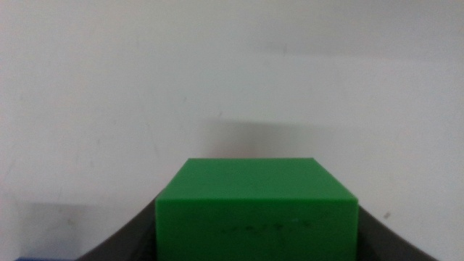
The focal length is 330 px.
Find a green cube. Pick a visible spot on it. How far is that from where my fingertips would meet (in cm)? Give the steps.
Where the fingertips would meet: at (250, 217), depth ~ 11.9 cm
Green cube: at (257, 209), depth ~ 8.9 cm
Forward = object depth - fingertip depth = 8.9 - 11.9 = -3.0 cm
Right of the fingertips ~ 0.0 cm
Down from the fingertips ~ -1.0 cm
Straight-line distance = sqrt(forward**2 + right**2 + down**2) = sqrt((-3.0)**2 + 0.0**2 + (-1.0)**2) = 3.2 cm
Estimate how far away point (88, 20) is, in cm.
25.3
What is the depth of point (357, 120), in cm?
25.4
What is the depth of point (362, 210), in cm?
10.1
